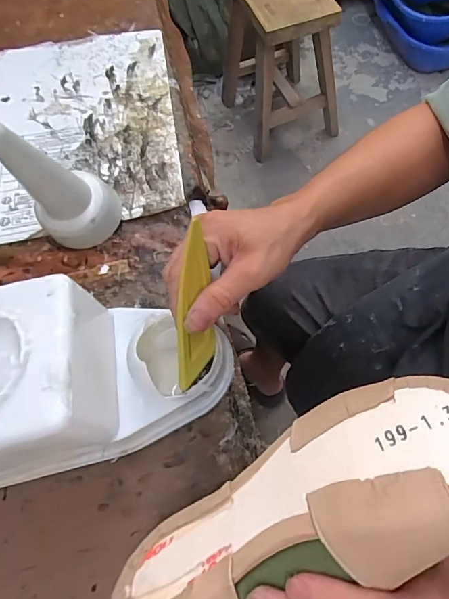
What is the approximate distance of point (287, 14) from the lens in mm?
882

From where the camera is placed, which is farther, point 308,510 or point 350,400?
point 350,400

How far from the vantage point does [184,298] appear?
303 mm

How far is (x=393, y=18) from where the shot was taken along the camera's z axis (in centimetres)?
114.7

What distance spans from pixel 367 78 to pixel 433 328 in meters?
1.219

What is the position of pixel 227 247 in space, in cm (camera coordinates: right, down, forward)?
(0.4, -3.8, 30.1)

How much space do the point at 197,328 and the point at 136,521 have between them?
0.494 feet

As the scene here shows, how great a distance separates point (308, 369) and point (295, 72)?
3.930ft

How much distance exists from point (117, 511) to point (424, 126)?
1.334 feet

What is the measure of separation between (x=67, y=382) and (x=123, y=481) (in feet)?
0.408

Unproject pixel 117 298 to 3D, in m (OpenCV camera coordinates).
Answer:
(-0.093, -0.005, 0.415)

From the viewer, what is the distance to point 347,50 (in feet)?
4.622

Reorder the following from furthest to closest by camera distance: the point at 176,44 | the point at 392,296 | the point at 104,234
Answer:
the point at 176,44 → the point at 392,296 → the point at 104,234

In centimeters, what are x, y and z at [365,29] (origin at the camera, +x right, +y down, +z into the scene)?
(53.1, -101.8, 141.2)

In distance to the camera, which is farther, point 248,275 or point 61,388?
point 248,275

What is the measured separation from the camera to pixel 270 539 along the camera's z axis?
23.1 centimetres

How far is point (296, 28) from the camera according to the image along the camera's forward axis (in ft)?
2.858

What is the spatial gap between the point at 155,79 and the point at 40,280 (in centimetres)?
33.4

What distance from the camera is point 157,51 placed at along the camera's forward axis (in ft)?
1.737

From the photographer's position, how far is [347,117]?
4.271 feet

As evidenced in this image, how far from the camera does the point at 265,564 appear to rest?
0.763ft

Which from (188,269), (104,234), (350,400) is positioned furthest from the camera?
(104,234)

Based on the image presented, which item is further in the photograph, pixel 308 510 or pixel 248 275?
pixel 248 275
